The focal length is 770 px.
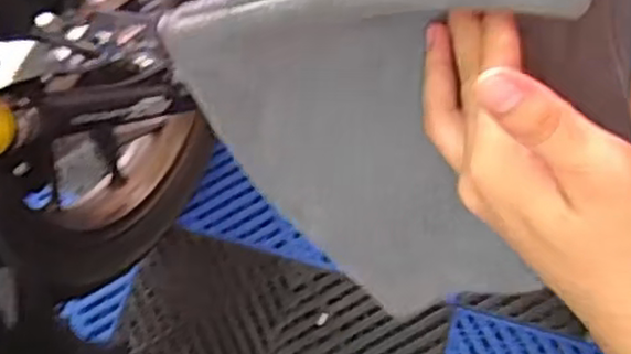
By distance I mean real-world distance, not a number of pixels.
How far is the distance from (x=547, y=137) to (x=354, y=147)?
0.123 m

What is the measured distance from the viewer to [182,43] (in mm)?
346

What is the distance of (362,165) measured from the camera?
0.379 metres

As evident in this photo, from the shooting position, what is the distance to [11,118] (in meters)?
0.560

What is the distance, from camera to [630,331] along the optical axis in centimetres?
29.8

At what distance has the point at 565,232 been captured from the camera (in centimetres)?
28.7

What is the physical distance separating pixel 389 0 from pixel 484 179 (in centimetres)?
8.6

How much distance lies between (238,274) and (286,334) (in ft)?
0.309

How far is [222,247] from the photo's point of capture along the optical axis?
3.198 ft

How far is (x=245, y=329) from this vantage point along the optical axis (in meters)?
0.952

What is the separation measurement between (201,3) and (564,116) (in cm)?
16.7

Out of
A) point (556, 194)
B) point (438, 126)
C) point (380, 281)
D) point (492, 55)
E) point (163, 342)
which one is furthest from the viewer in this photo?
point (163, 342)

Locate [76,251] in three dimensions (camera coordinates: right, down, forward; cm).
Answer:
(-23.8, 7.4, 79.0)

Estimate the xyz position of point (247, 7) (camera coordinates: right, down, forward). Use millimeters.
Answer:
(-29, -73, 332)

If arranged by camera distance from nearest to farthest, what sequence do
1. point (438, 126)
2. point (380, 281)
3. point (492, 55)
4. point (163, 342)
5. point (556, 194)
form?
point (556, 194) < point (492, 55) < point (438, 126) < point (380, 281) < point (163, 342)

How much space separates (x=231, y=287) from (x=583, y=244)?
717 millimetres

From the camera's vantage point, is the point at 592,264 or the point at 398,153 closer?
the point at 592,264

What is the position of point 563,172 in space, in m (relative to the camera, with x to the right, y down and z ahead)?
(0.090, -0.002, 0.277)

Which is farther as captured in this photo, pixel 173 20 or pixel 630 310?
pixel 173 20

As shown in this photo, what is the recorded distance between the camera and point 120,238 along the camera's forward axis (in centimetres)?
84.7

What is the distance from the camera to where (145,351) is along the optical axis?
0.967 metres

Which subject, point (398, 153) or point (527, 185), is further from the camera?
point (398, 153)

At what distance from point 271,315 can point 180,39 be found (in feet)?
2.116
